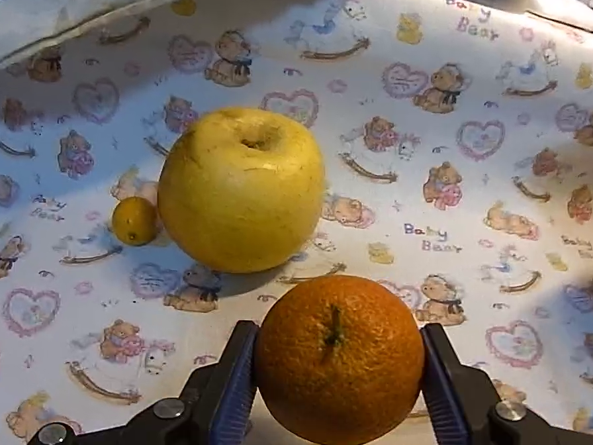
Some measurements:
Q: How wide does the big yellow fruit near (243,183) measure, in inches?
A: 3.2 inches wide.
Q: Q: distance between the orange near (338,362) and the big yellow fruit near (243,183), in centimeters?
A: Just about 10.5 centimeters.
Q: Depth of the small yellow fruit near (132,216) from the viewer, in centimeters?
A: Estimated at 20.8 centimeters.
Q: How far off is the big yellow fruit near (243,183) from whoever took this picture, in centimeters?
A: Its depth is about 17.6 centimeters.
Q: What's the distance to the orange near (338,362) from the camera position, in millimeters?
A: Its depth is about 95 millimeters.
